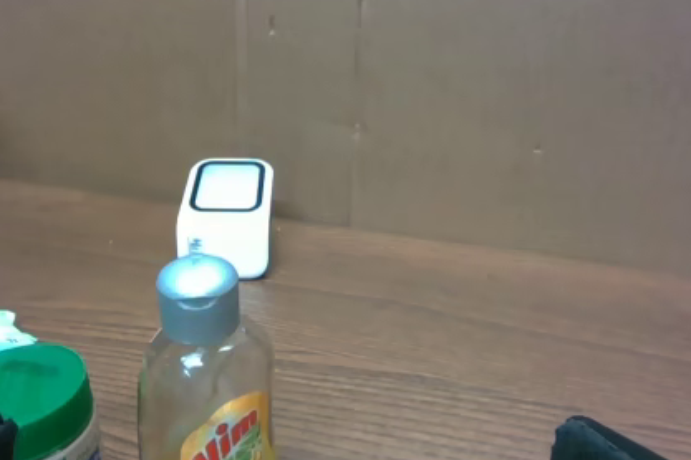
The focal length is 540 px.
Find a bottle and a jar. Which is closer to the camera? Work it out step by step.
Bottle: at (207, 454), depth ≈ 21.3 cm
Jar: at (27, 384), depth ≈ 26.2 cm
Comparison: 21.3 < 26.2
Closer to the camera: bottle
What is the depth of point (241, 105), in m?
0.644
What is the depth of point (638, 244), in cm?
55.4
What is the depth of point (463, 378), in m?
0.399
